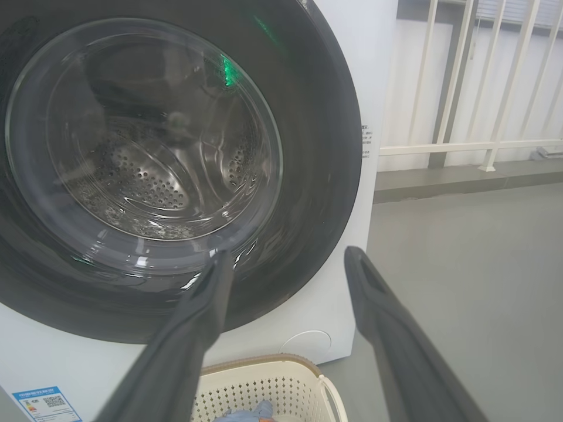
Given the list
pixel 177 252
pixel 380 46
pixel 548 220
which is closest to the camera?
pixel 380 46

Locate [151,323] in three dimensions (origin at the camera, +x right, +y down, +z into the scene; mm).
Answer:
(-167, 145, 375)

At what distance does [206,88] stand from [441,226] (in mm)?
1037

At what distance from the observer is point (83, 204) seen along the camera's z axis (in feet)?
1.17

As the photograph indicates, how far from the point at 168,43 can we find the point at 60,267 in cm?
27.8

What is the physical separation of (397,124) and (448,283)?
2.700 ft

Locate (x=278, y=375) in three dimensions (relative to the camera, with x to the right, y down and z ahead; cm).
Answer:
(-0.4, 26.7, 46.4)

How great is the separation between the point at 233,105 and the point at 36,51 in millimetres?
186

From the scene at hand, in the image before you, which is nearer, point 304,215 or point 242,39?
point 242,39

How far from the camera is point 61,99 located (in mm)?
295

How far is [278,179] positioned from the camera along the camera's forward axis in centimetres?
35.9

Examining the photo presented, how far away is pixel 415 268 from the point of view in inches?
33.48

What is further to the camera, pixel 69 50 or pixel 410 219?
pixel 410 219

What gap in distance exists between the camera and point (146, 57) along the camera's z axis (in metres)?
0.29

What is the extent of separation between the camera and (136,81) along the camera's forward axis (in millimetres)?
307

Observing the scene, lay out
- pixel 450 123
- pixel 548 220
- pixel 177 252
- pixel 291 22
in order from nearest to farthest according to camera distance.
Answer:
pixel 291 22, pixel 177 252, pixel 548 220, pixel 450 123

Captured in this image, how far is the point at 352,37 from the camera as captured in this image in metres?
0.32

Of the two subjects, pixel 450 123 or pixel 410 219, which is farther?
pixel 450 123

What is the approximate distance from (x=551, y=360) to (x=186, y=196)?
790 mm

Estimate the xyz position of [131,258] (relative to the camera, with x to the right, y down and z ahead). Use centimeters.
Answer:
(-19.8, 6.3, 38.7)

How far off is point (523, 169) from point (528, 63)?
550 mm

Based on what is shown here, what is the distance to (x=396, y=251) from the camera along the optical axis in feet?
3.04

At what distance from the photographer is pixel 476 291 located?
0.75m
